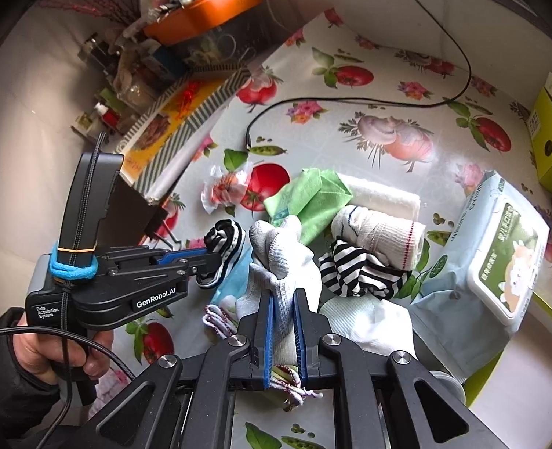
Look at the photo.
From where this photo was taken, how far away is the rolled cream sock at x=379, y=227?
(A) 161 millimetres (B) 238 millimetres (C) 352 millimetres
A
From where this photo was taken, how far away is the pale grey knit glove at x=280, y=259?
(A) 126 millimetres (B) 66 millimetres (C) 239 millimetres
A
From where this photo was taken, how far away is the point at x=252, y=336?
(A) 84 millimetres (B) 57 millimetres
A
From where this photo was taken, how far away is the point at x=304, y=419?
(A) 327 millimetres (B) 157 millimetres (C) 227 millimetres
B
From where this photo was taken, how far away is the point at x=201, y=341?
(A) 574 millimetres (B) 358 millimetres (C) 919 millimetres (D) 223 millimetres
D
